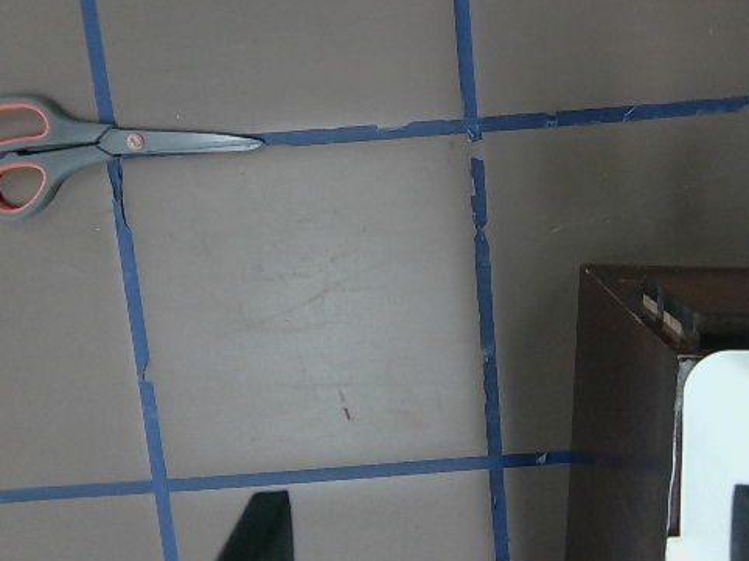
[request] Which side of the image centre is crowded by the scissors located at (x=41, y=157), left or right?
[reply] Left.
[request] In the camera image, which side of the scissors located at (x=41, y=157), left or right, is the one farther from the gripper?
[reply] Left.
